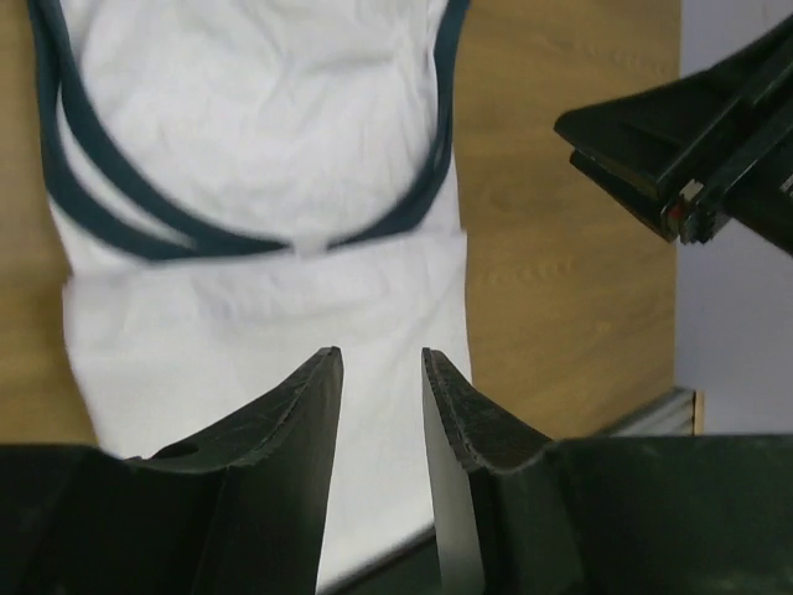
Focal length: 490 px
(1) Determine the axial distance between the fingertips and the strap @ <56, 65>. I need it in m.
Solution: 0.139 metres.
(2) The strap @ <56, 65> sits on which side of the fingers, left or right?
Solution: Left.
